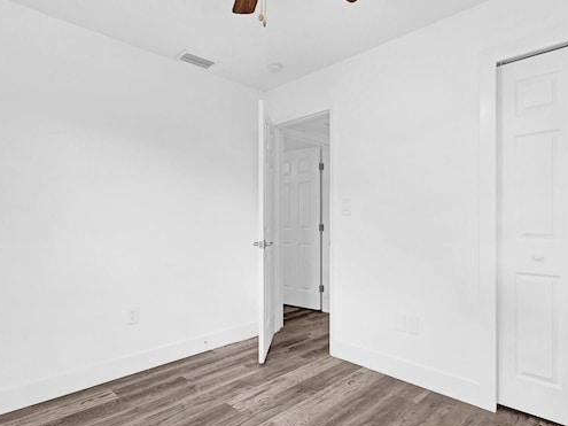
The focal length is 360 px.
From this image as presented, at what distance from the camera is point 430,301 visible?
7.76 ft

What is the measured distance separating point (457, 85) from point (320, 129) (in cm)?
219

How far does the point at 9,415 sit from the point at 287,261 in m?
3.26

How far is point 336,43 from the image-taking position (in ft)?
8.96

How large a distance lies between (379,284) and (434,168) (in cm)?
97

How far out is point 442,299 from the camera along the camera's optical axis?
7.57 ft

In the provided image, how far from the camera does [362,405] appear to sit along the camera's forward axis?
85.9 inches

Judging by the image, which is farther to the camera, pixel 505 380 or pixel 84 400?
pixel 84 400

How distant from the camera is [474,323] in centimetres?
214

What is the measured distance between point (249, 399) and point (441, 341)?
4.37 ft

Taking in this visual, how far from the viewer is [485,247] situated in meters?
2.10

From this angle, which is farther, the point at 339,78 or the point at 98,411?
the point at 339,78

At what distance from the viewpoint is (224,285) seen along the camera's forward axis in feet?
11.3

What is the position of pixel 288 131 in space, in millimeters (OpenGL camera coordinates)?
(64, 924, -4079)

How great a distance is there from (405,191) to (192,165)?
6.10 feet

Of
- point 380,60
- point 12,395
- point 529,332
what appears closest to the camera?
point 529,332

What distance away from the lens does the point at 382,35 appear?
8.49 ft

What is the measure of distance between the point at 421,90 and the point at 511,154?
2.53 feet

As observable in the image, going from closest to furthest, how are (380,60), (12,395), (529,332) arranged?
(529,332)
(12,395)
(380,60)

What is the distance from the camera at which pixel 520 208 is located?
2017mm

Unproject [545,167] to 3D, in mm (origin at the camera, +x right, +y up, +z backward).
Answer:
(1498, 263, -1919)

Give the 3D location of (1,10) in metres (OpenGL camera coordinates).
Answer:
(-1.73, 1.25, -2.39)

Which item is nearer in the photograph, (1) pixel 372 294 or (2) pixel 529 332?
(2) pixel 529 332
